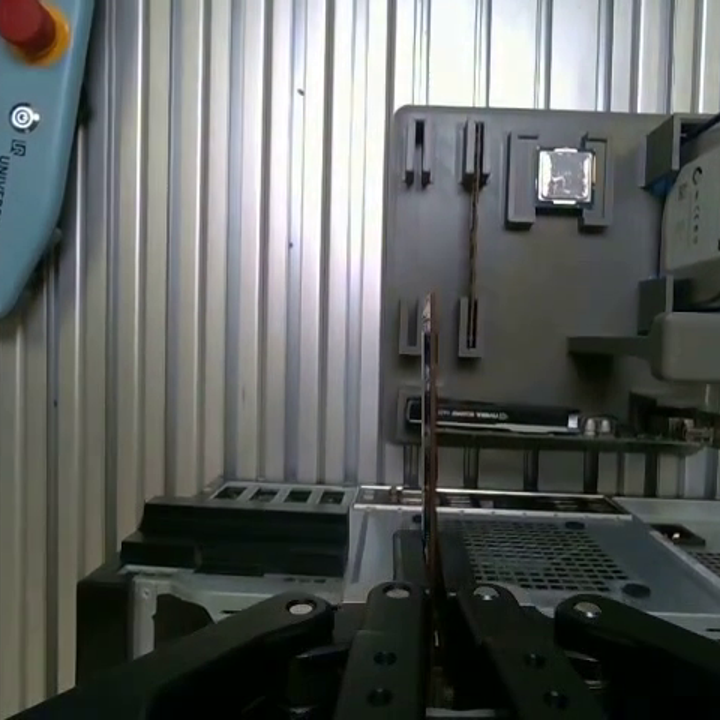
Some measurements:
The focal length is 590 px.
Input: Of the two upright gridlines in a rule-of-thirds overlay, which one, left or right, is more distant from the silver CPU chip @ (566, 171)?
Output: left
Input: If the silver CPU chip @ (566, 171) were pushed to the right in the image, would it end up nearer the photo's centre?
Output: no
